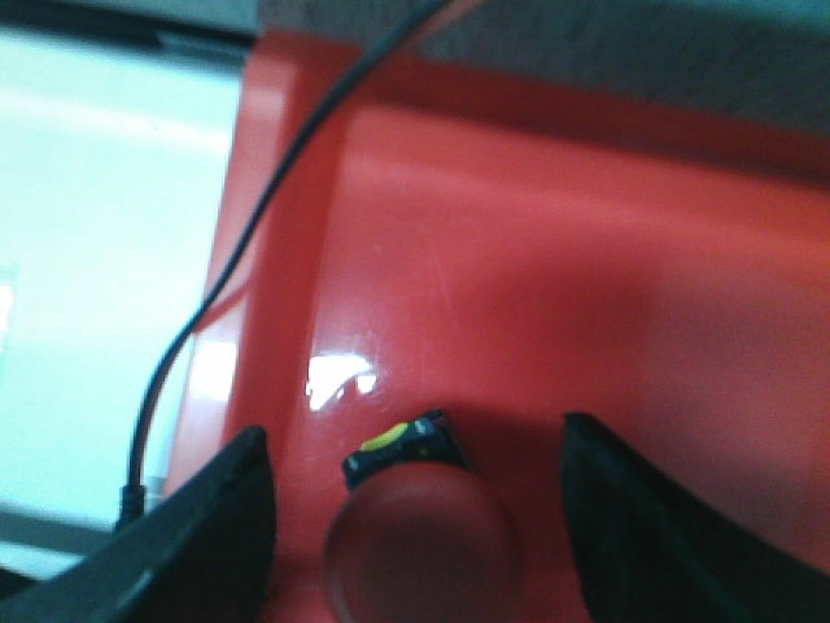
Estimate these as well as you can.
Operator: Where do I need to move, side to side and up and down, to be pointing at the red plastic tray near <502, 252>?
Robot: right by 24 millimeters, then up by 15 millimeters
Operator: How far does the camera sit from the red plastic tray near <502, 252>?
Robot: approximately 193 millimeters
